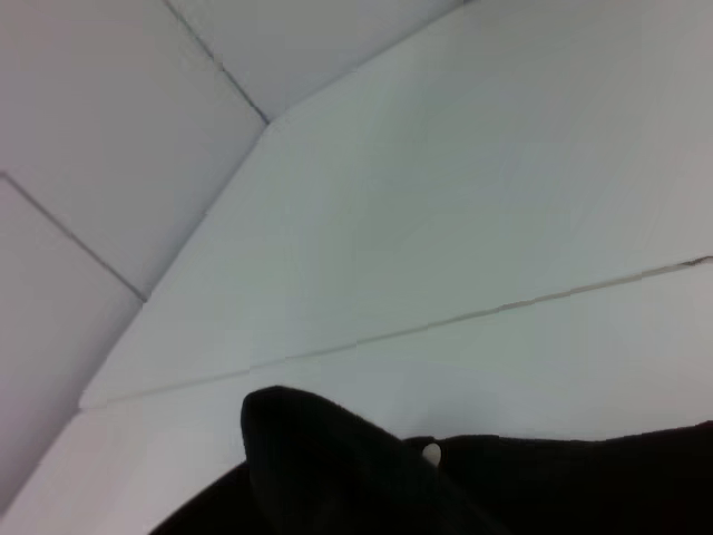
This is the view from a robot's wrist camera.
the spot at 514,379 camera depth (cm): 37.5
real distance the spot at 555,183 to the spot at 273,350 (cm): 26.9
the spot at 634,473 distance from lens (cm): 27.7
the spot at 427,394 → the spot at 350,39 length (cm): 72.8
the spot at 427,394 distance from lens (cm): 41.3
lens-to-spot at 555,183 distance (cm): 48.5
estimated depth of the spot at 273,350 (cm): 58.1
